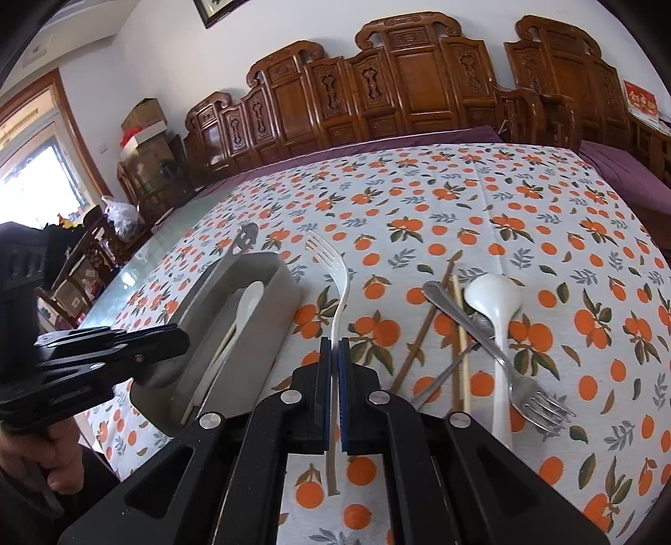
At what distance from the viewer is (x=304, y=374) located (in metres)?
0.095

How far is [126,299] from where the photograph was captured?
48.7cm

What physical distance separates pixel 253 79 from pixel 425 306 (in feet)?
5.389

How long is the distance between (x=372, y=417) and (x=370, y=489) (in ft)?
0.360

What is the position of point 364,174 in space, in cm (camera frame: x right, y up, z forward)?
(6.2, 22.4, 49.7)

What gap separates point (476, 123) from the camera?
2.867ft

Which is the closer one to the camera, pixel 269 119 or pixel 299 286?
pixel 299 286

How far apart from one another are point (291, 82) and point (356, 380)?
1.540m

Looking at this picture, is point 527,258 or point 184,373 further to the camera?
point 184,373

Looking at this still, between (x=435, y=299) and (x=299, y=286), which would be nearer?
(x=435, y=299)

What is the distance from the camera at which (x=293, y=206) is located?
48.6 centimetres

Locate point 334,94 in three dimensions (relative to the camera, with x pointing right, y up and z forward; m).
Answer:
(0.001, 0.964, 1.070)

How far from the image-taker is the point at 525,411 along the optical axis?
12.7cm

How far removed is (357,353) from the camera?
0.212 meters

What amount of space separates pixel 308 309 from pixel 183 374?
0.170m

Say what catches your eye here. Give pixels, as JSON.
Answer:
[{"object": "white plastic fork", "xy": [342, 281]}]

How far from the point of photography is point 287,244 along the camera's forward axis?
1.256 feet

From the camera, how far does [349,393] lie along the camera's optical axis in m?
0.084
